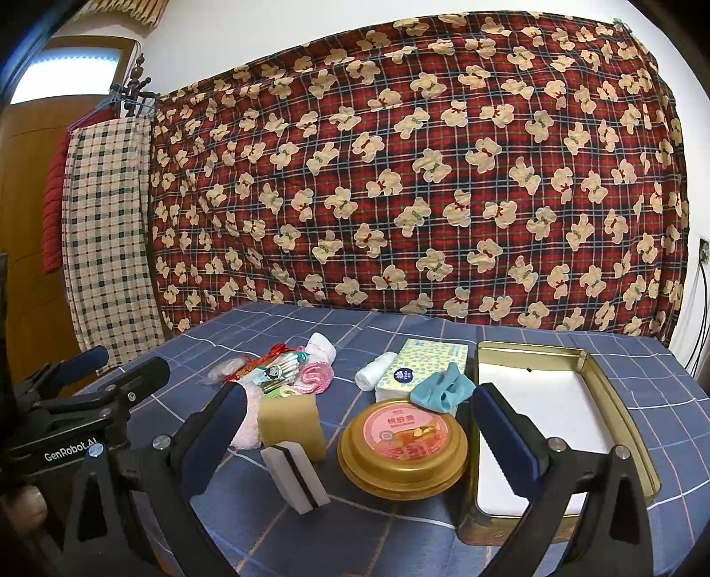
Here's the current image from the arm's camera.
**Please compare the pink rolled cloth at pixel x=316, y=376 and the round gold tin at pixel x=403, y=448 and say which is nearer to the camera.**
The round gold tin.

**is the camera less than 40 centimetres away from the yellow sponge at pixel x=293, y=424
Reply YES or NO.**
YES.

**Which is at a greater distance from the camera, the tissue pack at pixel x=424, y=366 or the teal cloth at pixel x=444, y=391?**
The tissue pack.

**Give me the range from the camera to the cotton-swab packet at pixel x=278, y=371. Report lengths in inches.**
Roughly 12 inches.

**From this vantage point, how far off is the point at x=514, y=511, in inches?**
Roughly 6 inches.

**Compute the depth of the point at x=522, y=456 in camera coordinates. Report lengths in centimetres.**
Roughly 6 centimetres.

